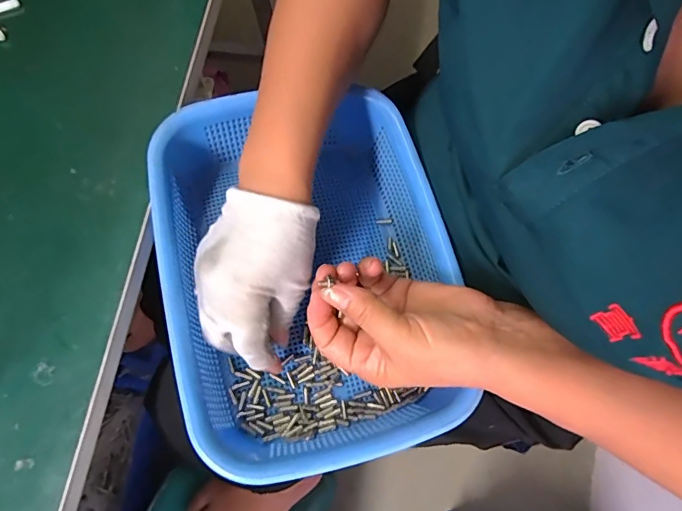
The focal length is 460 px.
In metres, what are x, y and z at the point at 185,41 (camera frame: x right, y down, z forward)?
(-0.130, -0.180, 0.388)

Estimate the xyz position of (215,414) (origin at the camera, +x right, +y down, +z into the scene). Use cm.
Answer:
(-9.7, 12.3, 35.8)

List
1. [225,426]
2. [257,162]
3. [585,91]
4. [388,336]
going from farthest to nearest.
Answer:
1. [225,426]
2. [257,162]
3. [388,336]
4. [585,91]

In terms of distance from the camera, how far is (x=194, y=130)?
1.258 feet

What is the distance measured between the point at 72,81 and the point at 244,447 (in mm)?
331

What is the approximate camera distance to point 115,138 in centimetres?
37.6

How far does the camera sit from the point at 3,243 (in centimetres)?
35.3

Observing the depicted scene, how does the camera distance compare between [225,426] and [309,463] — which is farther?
[225,426]

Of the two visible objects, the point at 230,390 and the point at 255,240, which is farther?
the point at 230,390

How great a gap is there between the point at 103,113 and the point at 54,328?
176mm

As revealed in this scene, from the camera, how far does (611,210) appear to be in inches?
7.37

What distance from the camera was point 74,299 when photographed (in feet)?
1.115

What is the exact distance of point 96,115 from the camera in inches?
14.96

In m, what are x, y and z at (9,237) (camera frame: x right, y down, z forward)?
(-0.254, -0.014, 0.354)

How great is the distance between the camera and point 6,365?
1.074 ft

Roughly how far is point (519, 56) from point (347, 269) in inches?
6.32

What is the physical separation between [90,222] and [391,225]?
24.9 cm

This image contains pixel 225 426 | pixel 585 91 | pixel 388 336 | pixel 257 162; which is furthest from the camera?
pixel 225 426

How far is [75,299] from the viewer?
0.340m

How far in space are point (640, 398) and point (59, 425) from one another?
1.233ft

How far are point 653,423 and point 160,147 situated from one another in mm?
385

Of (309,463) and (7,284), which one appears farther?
(7,284)

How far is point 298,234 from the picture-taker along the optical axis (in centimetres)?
31.2
